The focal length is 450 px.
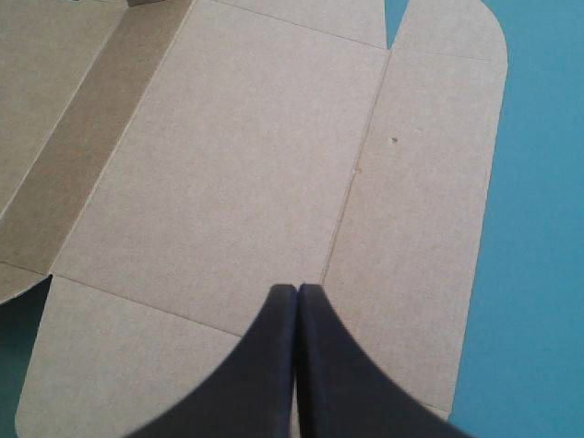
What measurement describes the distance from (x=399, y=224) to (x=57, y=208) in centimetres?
25.1

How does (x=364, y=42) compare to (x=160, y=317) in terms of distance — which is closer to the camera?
(x=160, y=317)

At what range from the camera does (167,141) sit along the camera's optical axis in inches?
14.02

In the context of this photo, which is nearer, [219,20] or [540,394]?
[540,394]

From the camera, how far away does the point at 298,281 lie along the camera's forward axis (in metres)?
0.315

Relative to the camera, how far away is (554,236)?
1.015ft

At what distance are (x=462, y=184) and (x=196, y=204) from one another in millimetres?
198

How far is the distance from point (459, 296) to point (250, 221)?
152mm

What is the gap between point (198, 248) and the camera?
32.0 centimetres

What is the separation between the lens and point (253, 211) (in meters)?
0.331

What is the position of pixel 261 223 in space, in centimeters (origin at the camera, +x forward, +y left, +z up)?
(32.8, 2.2, -0.3)

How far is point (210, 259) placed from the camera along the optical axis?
31.7cm

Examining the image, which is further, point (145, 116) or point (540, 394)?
point (145, 116)

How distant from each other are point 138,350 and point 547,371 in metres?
0.249

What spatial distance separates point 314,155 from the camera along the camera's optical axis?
35.2 centimetres

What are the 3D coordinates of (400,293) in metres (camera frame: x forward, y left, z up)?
(0.317, -0.075, -0.051)

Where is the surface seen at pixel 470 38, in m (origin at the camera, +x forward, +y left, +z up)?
(0.391, -0.155, 0.157)

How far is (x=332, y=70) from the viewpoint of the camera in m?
0.383

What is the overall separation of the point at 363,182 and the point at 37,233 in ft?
0.790

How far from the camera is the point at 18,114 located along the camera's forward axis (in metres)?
0.373

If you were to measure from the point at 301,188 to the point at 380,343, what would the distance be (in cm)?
12.2
